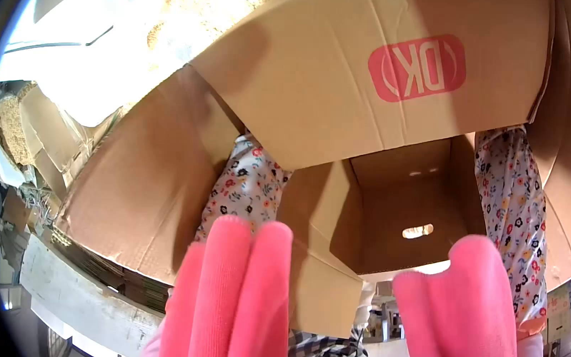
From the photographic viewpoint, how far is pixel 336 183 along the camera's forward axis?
518 mm

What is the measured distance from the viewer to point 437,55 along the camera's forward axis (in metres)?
0.103

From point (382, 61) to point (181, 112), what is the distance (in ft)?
0.540

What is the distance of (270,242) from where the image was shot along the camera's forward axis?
136 millimetres

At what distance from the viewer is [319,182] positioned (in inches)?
18.48

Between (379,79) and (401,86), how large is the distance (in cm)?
1.7

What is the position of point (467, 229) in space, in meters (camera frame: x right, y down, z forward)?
(0.505, 0.150, 0.449)

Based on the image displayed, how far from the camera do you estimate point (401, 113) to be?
15.3cm

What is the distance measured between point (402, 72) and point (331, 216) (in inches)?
15.50

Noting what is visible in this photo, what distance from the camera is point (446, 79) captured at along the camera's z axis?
4.52 inches

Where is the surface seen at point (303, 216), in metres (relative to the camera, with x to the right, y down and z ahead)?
(0.033, 0.072, 0.416)

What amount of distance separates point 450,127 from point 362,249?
500mm

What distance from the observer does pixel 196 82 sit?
0.180m

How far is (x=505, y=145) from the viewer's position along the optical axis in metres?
0.169

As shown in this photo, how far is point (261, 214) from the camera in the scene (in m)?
0.267

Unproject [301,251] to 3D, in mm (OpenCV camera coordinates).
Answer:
(27, 131, 383)
